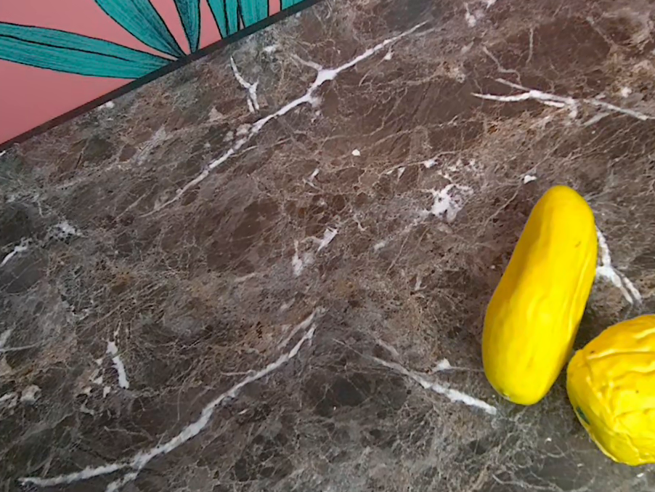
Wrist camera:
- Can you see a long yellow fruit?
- yep
